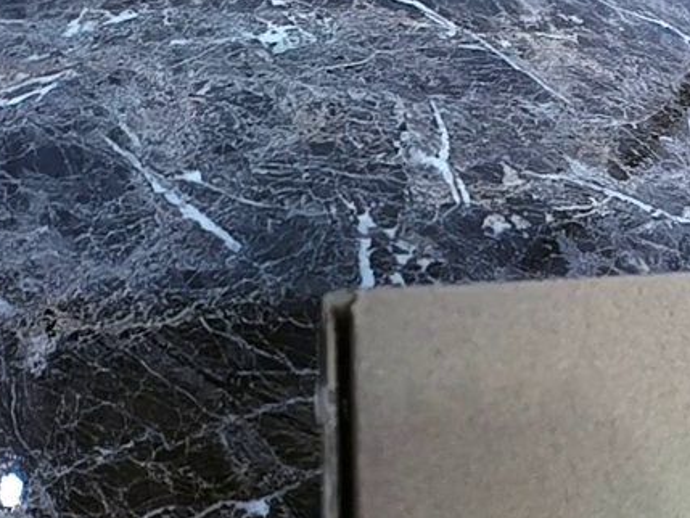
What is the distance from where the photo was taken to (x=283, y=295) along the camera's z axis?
0.217 metres

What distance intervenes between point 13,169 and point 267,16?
6.71 inches

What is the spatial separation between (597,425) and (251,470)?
154 mm

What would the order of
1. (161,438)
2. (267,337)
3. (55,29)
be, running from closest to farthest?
(161,438)
(267,337)
(55,29)

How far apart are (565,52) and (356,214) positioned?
0.239m

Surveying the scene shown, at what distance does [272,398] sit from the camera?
0.195 m

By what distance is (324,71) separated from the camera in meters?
0.289

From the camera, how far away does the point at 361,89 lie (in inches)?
11.31

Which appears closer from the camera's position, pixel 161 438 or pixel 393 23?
pixel 161 438

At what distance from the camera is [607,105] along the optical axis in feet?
1.133

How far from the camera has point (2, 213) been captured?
0.664 feet

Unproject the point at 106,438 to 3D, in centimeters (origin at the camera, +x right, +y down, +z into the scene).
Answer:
(-8.2, 6.3, 17.3)

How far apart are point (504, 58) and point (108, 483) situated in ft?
1.078

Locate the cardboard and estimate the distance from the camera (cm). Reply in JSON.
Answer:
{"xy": [603, 436], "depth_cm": 4.8}

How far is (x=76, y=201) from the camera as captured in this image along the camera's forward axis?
0.214 meters

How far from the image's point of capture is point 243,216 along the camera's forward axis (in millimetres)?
231

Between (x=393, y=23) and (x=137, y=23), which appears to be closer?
(x=137, y=23)

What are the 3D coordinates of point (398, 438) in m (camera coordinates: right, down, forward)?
(0.005, 0.017, 0.050)
